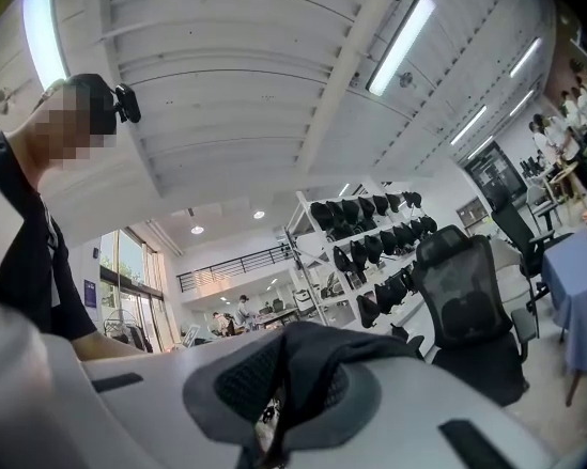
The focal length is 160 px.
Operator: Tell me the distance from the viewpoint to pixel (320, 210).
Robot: 1.38 metres
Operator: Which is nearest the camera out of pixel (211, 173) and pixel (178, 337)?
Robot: pixel (211, 173)
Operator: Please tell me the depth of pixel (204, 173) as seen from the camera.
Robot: 1.90 metres
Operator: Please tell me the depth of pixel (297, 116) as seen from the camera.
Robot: 1.76 metres
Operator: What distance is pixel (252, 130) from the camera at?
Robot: 1.71 metres
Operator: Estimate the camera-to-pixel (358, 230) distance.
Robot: 1.82 metres
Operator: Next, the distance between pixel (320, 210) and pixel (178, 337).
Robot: 6.48 metres
